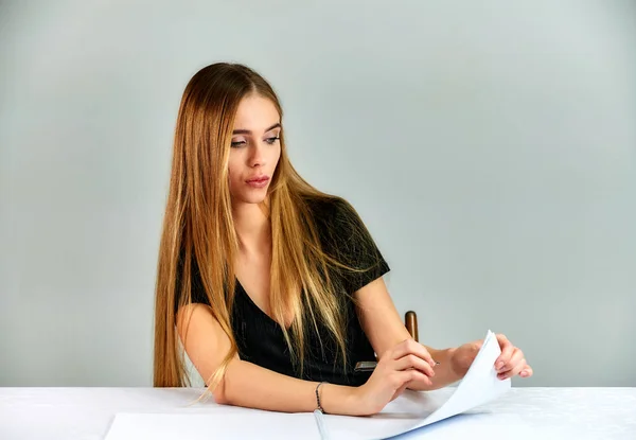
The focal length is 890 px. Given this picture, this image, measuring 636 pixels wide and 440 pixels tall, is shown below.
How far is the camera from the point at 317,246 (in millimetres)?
1942

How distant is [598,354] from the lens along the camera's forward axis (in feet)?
10.9

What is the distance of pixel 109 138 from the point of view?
3.12 meters

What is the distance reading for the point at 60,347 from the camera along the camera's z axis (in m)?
3.19

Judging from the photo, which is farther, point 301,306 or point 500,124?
point 500,124

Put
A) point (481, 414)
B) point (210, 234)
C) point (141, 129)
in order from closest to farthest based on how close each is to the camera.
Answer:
1. point (481, 414)
2. point (210, 234)
3. point (141, 129)

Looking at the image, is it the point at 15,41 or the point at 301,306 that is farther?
the point at 15,41

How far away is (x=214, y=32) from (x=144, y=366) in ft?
4.00

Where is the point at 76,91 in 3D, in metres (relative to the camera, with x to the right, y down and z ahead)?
(-0.85, -0.45, 3.12)

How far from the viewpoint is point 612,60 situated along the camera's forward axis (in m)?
3.22

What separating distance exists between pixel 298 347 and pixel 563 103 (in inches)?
69.4

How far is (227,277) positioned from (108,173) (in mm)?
1419

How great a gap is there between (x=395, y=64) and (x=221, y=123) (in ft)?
4.98

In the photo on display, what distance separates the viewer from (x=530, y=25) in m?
3.20

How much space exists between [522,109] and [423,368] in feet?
6.56

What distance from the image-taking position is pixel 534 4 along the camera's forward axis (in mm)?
3205

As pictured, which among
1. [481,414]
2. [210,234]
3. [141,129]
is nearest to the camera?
[481,414]

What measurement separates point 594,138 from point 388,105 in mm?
752

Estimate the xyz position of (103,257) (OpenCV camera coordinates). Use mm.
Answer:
(-762, 132, 3150)

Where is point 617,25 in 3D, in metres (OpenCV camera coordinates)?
(1.09, -0.70, 3.22)

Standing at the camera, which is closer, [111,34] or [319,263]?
[319,263]

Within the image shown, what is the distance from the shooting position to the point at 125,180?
3.14 metres

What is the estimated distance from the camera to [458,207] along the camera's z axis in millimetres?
3229
